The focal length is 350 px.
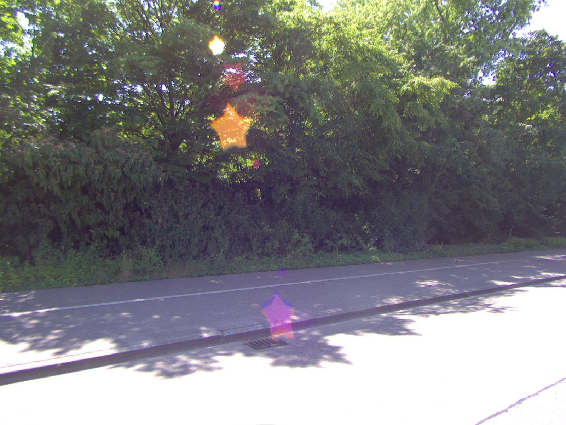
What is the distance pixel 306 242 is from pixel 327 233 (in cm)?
240

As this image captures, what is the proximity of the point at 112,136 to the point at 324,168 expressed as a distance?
291 inches

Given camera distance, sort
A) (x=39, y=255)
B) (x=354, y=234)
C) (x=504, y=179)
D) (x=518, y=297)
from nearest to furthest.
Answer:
1. (x=518, y=297)
2. (x=39, y=255)
3. (x=354, y=234)
4. (x=504, y=179)

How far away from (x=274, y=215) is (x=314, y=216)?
1403 millimetres

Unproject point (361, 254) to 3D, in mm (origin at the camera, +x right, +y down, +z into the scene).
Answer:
(2839, 1453, 12787)

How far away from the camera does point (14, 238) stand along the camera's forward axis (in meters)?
8.70

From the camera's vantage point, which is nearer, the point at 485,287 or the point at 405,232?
the point at 485,287

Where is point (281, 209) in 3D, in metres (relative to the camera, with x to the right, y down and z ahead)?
(-0.07, -0.11, 12.21)

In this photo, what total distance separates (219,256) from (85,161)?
165 inches

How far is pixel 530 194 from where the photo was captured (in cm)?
2120

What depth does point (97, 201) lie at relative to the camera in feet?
34.0

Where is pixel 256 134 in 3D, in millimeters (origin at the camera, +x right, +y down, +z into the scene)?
(-881, -2448, 11372)

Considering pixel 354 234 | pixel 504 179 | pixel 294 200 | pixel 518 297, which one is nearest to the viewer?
pixel 518 297

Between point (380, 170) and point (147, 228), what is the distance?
1041cm

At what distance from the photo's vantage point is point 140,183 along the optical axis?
29.4 feet

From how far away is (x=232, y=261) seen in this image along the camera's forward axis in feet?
33.1

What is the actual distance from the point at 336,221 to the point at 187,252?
634 cm

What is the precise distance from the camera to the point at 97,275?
794 centimetres

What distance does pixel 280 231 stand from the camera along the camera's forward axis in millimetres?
11324

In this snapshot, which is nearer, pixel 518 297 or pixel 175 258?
pixel 518 297

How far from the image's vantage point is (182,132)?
11.0 metres

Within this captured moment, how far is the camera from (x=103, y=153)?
807 centimetres
